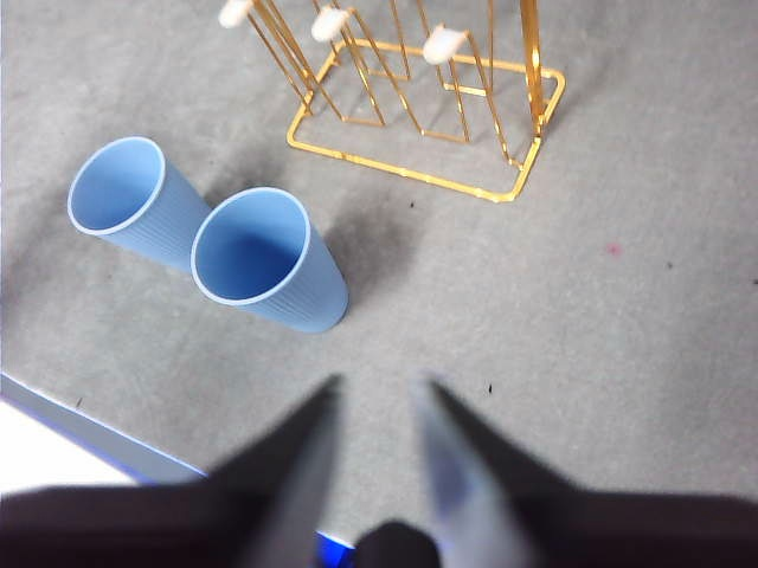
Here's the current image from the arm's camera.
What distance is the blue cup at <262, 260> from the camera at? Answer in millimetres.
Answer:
393 mm
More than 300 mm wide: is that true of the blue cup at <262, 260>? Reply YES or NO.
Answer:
NO
